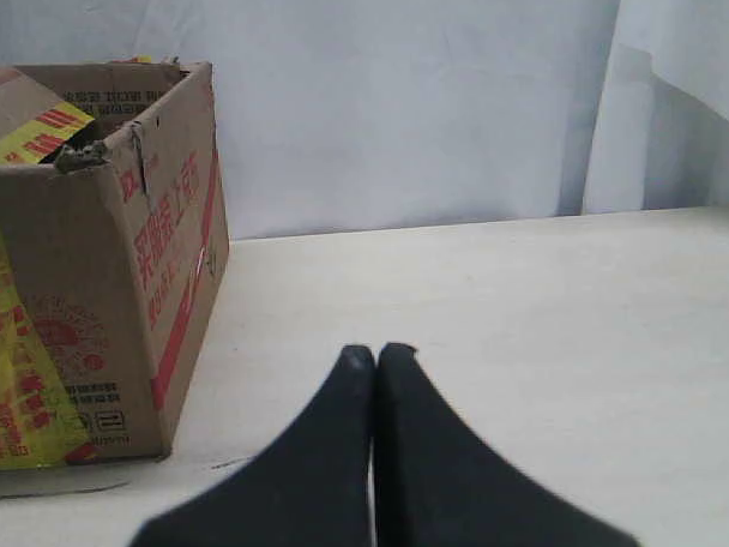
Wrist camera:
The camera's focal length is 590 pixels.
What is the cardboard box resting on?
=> The cardboard box is resting on a pale, flat surface.
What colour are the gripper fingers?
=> Black or very dark grey.
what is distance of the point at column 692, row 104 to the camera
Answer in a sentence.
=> In this image, the depth of the point at column 692, row 104 is roughly 65.2 cm.
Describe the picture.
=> An open cardboard box with red printing and yellow tape stands at the left of a mostly empty pale surface, with a whitish sheet behind it and dark gripper fingers in the foreground.
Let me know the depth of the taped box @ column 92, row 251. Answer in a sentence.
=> From the viewpoint of this photo, the taped box @ column 92, row 251 is 28.7 cm away.
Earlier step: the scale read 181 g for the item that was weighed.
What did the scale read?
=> The scale read 181 g.
